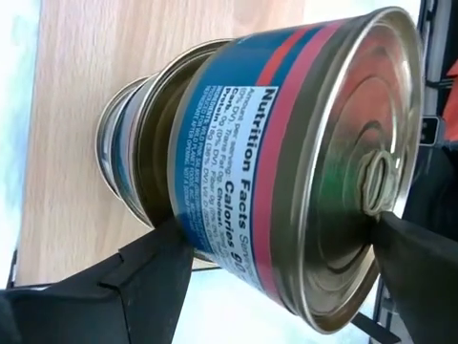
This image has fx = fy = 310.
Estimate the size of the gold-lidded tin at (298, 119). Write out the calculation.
Physical size: about 7.2 cm
Endpoints: (262, 290), (319, 24)
Size in pixels = sqrt((319 - 262)^2 + (290 - 24)^2) = 272 px
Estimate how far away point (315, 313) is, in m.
0.087
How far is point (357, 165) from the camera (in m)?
0.088
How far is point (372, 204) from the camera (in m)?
0.098
